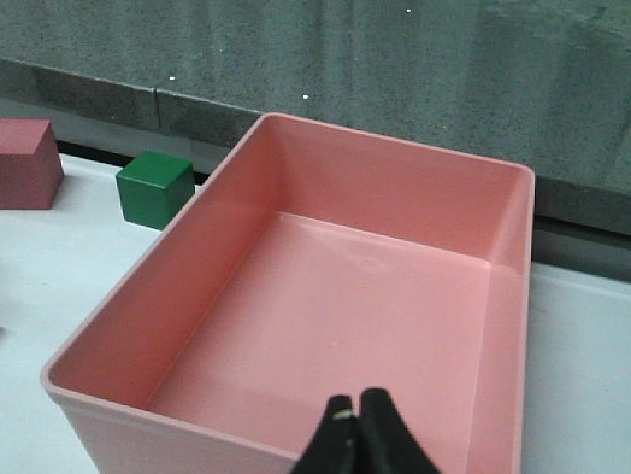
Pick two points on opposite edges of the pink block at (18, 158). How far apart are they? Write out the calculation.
Physical size ≈ 8.1 cm
Opposite edges: (18, 120), (18, 209)
Size in the image = 209 - 120 = 89 px
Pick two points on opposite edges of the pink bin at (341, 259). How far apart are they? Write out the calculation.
Physical size ≈ 25.0 cm
Opposite edges: (95, 310), (526, 331)
Size in the image = sqrt((526 - 95)^2 + (331 - 310)^2) = 432 px
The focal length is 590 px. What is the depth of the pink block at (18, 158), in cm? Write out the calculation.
Depth = focal length * physical size / size in the image = 590 * 8.1 / 89 = 53.7 cm
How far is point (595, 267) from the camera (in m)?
0.563
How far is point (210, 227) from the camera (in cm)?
44.5
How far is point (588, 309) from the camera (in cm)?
53.0
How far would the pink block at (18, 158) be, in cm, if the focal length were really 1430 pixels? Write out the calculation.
Depth = focal length * physical size / size in the image = 1430 * 8.1 / 89 = 130.1 cm
